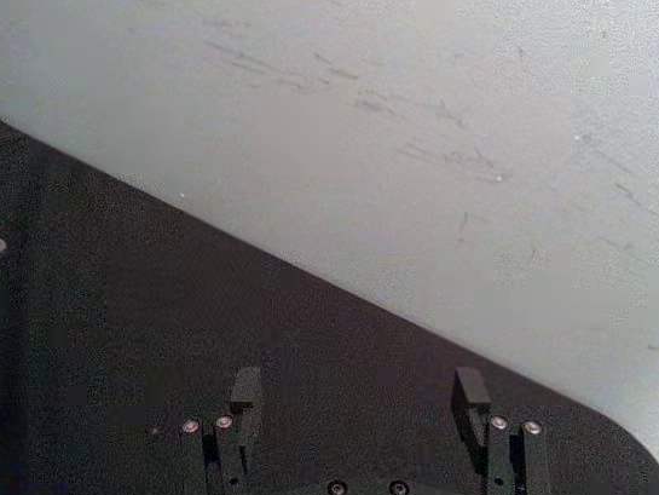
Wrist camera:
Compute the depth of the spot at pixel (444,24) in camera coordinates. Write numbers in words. fourteen inches
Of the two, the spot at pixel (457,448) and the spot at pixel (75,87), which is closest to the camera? the spot at pixel (457,448)
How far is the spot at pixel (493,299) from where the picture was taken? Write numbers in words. seventeen inches
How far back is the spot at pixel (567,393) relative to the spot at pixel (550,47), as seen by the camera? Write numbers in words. four inches
